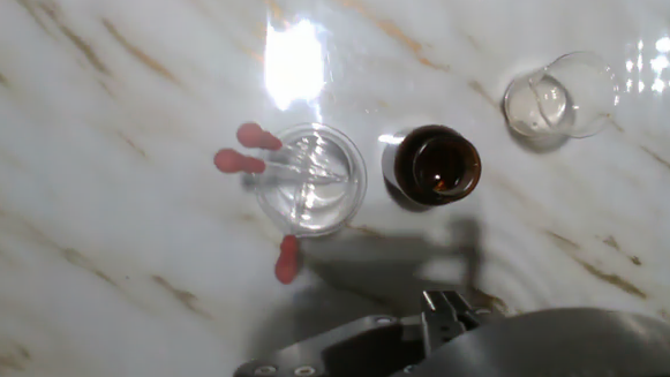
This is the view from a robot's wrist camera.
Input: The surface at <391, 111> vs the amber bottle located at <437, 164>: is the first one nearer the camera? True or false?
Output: false
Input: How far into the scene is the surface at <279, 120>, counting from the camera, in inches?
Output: The surface at <279, 120> appears at a camera distance of 16.3 inches.
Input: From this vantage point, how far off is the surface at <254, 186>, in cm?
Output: The surface at <254, 186> has a depth from the camera of 41.7 centimetres.
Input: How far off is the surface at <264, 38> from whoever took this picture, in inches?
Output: The distance between the lens and the surface at <264, 38> is 16.0 inches.
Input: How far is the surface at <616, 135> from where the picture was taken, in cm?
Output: Along the camera's viewing axis, the surface at <616, 135> is 42.9 centimetres out.
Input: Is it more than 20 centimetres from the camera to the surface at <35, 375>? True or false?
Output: true
